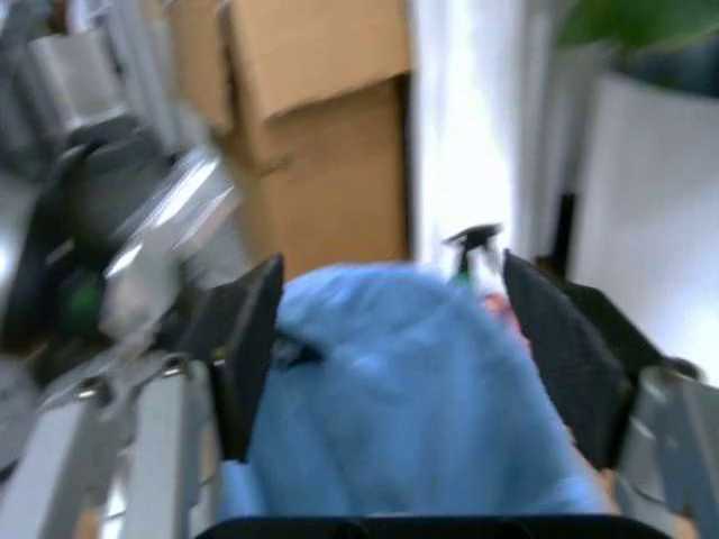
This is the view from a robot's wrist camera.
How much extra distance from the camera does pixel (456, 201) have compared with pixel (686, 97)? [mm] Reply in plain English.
From the camera, pixel (456, 201) is more distant than pixel (686, 97) by 349 millimeters.

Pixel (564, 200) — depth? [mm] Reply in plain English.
Relative to the camera, pixel (564, 200) sits at a depth of 952 millimeters.

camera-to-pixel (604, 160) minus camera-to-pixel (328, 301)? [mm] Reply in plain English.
The front-to-back separation from pixel (328, 301) back to pixel (604, 160) is 175 millimeters.

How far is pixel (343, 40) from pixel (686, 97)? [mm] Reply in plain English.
The Euclidean distance from pixel (343, 40) to pixel (686, 97) measures 498 millimeters.

